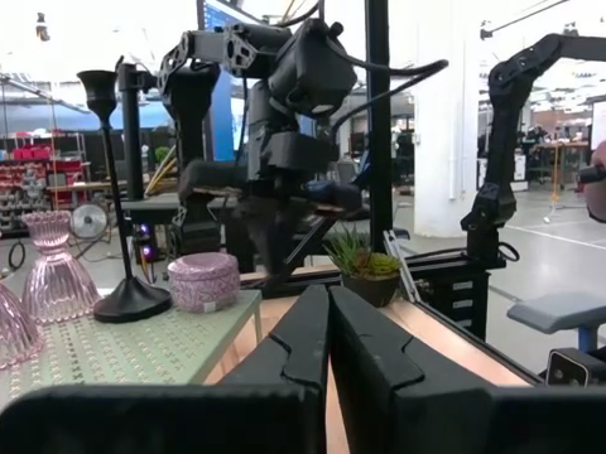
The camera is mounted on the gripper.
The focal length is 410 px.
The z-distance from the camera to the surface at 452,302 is 91.3 cm.
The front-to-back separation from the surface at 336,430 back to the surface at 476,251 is 49.6 cm.
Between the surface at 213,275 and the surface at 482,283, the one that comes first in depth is the surface at 213,275.
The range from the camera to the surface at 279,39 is 42.2 cm.
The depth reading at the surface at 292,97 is 39.1 cm.
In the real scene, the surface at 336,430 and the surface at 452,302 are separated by 59.9 cm, point to point.
